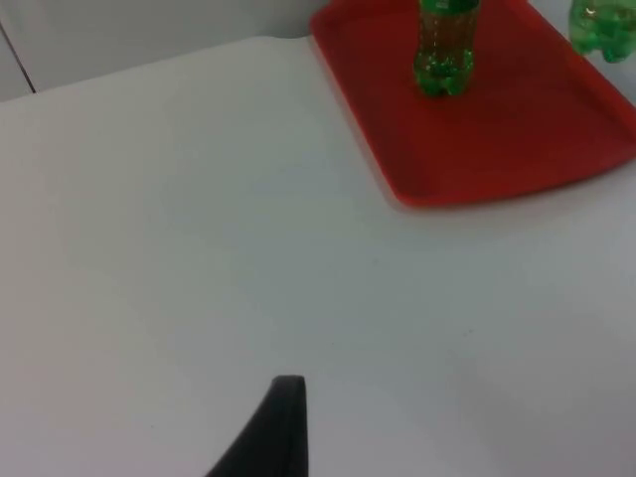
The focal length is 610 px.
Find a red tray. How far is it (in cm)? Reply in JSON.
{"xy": [538, 123], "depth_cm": 60.7}
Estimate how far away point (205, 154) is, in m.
0.615
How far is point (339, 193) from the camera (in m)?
0.567
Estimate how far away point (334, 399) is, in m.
0.432
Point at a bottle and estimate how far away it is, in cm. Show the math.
Pixel: (444, 59)
Endpoints: (418, 44), (472, 49)
Apparent span = √((472 - 418)² + (49 - 44)²) = 54 px
True span ≈ 5.3 cm
Depth = focal length · true span / apparent span = 610 · 5.3 / 54 = 59.9 cm
